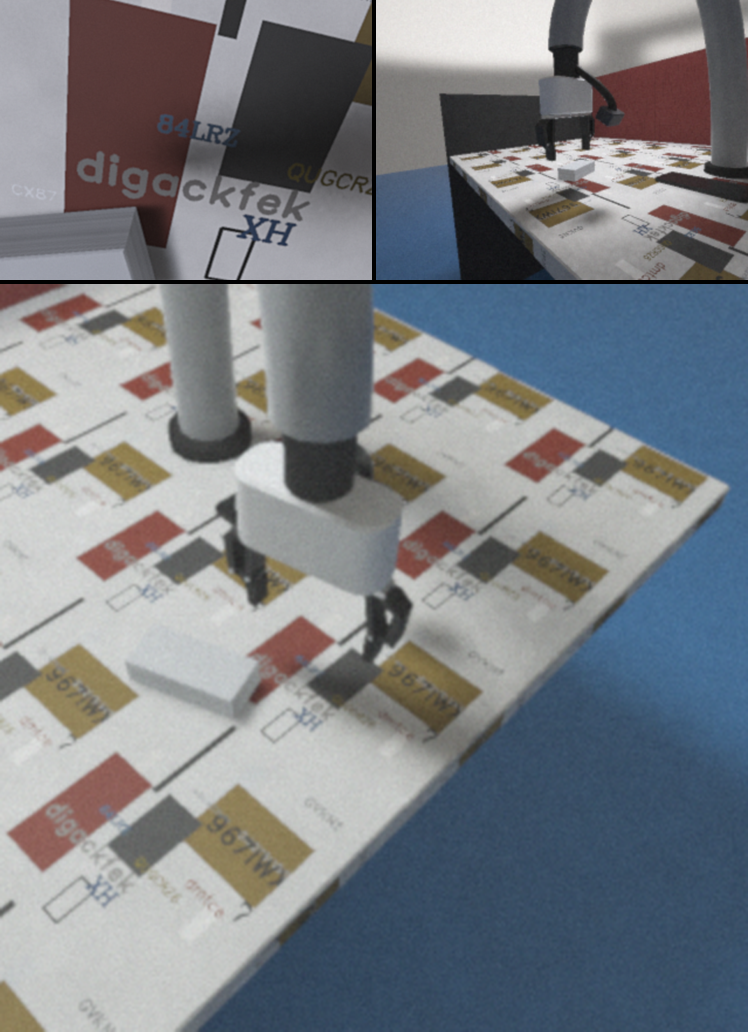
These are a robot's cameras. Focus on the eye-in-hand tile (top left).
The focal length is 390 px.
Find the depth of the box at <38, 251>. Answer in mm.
144 mm
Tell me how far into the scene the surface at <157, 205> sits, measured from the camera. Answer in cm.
16.1 cm
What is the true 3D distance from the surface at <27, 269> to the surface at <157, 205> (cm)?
5.5 cm
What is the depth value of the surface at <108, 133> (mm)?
146 mm
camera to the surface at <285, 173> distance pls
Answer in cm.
15.0 cm
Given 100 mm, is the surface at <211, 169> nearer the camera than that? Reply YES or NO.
NO
